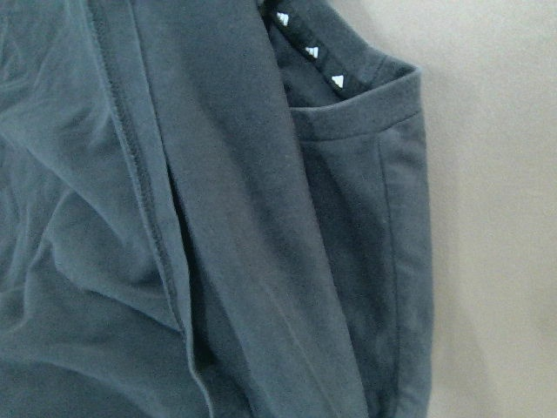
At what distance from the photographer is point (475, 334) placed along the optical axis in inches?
6.37

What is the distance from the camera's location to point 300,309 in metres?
0.173

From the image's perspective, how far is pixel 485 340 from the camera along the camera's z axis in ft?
0.527

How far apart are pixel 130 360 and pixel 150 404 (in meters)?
0.023

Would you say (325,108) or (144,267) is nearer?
(325,108)

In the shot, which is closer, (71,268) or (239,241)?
(239,241)

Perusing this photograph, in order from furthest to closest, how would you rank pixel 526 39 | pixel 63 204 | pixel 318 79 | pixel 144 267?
pixel 63 204, pixel 144 267, pixel 318 79, pixel 526 39

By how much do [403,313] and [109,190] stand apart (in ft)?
0.520

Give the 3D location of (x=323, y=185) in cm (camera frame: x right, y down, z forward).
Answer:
(2.0, -1.0, 18.3)

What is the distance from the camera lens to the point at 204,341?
0.186m

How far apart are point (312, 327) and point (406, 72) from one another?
0.113 meters

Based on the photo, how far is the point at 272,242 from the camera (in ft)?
0.579

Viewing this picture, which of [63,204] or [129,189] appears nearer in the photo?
[129,189]

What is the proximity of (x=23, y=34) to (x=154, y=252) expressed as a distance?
0.188 meters

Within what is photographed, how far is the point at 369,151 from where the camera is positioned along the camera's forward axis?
0.554 ft

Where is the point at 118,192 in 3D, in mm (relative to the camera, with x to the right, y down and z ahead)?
(-85, -8, 212)

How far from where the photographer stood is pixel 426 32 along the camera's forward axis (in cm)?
16.3

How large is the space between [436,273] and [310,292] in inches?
2.09

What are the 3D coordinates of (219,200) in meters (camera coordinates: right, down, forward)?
(-0.026, -0.003, 0.175)

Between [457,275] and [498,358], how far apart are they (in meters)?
0.035

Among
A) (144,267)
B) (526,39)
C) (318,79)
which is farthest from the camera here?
(144,267)

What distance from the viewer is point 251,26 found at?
7.15 inches

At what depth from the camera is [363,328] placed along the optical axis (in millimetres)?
178
